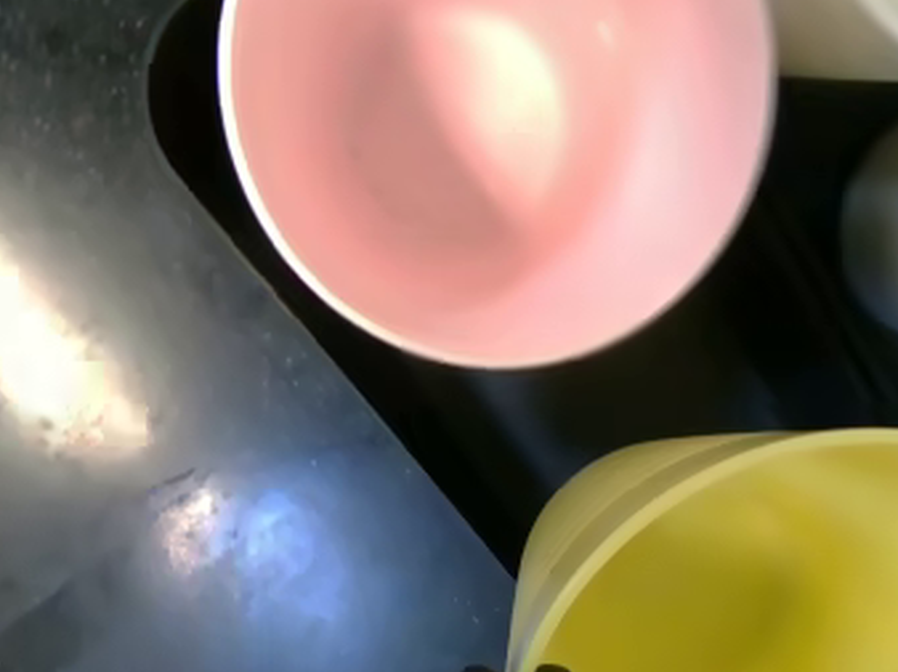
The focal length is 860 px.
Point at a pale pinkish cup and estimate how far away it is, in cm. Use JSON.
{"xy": [500, 128], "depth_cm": 19.3}
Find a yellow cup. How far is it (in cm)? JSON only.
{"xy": [848, 614], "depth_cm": 15.4}
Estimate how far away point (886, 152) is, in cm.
19.9
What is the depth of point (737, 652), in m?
0.169
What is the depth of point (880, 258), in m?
0.195
